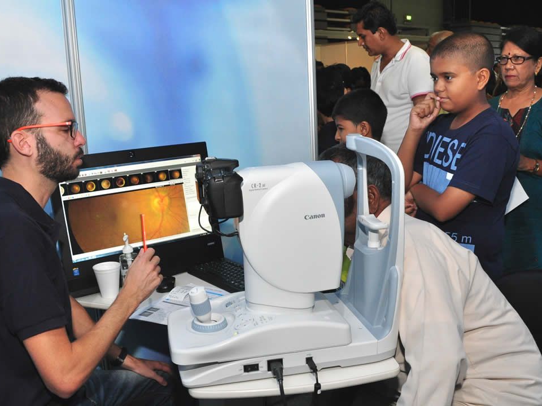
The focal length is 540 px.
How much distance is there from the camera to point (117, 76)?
2.04m

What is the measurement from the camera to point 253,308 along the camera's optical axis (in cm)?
120

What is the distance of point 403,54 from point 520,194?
1224 millimetres

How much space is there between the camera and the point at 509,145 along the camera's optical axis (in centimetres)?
175

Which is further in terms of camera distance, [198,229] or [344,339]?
[198,229]

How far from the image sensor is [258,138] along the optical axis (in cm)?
241

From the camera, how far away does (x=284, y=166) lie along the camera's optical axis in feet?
3.87

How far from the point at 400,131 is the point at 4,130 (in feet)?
6.47

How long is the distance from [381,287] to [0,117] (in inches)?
39.4

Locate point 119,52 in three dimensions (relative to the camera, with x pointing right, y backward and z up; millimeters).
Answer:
(-569, -2039, 564)

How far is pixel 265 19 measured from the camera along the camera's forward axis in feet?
7.71

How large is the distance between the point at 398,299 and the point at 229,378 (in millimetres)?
396

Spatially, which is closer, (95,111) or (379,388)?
(379,388)

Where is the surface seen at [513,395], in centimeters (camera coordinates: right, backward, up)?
(57, -128, -45)

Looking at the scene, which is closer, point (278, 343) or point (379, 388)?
point (278, 343)

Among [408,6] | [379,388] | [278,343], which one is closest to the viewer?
[278,343]

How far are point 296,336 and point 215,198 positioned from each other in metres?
0.34

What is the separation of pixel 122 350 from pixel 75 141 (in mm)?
662

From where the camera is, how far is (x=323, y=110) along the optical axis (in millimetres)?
3203

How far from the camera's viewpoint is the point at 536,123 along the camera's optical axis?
7.42ft

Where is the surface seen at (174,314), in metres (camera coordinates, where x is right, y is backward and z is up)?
(-0.23, -1.27, -0.26)

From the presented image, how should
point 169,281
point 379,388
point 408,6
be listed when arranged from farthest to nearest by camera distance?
point 408,6
point 169,281
point 379,388

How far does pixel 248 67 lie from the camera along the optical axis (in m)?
2.34
